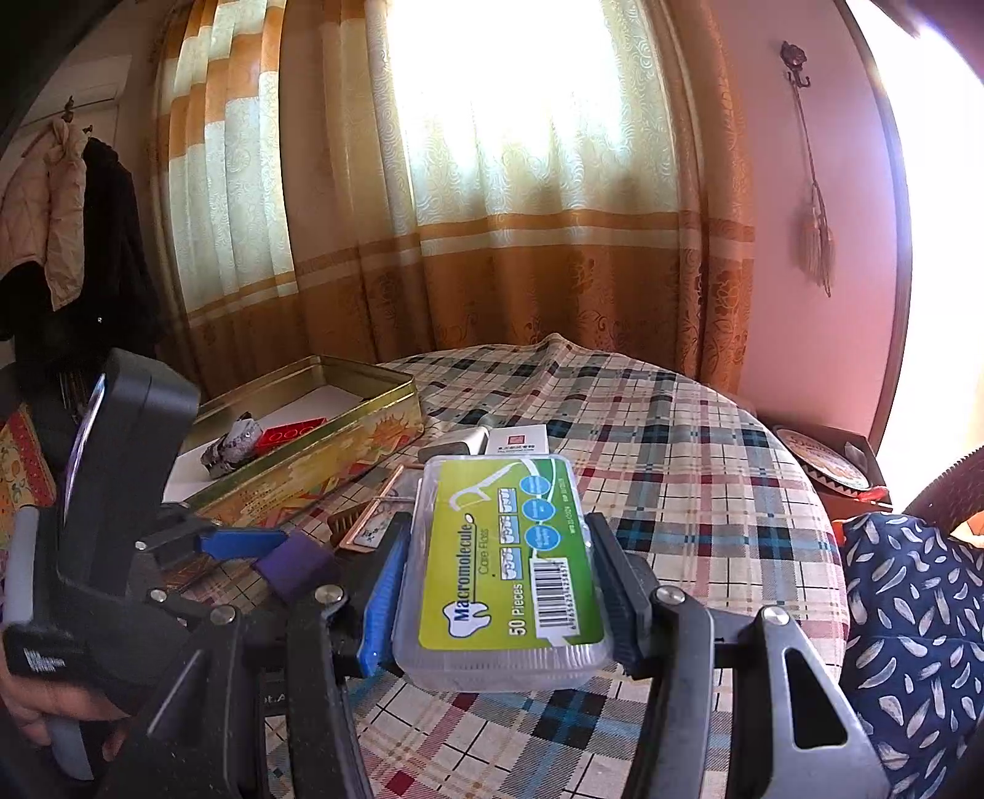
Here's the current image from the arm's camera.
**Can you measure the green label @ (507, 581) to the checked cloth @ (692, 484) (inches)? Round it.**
7 inches.

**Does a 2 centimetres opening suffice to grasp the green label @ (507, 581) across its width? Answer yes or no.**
No.

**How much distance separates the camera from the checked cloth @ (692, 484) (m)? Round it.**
0.21 metres.

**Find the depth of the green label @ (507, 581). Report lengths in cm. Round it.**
9 centimetres.

